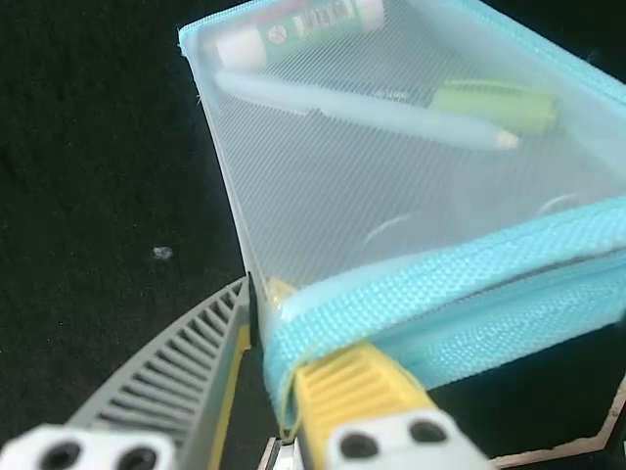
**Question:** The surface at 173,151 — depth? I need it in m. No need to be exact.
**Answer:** Depth: 0.30 metres.

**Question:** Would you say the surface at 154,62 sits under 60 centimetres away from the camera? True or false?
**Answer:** True.

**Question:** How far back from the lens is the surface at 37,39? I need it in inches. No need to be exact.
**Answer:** Its depth is about 12 inches.

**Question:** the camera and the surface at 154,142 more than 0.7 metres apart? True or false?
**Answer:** False.

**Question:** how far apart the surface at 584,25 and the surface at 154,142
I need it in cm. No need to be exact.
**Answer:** It comes to 28 centimetres.

